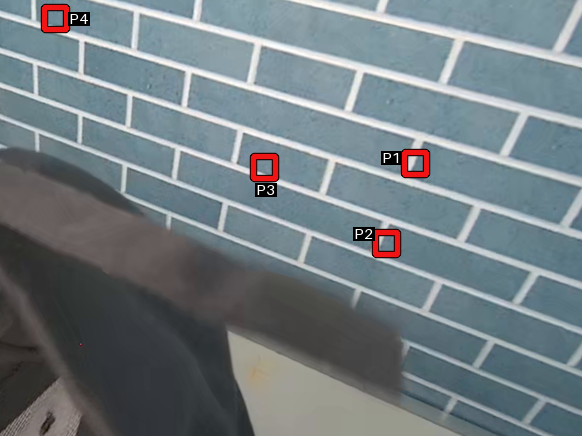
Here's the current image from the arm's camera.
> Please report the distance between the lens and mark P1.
I'd say 49.5 centimetres.
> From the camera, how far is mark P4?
That's 48.8 centimetres.
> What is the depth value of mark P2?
Depth: 53.9 centimetres.
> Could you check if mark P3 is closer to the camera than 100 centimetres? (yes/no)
Yes
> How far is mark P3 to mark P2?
Looks like 13.7 centimetres.
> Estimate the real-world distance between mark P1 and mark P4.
roughly 38.6 centimetres
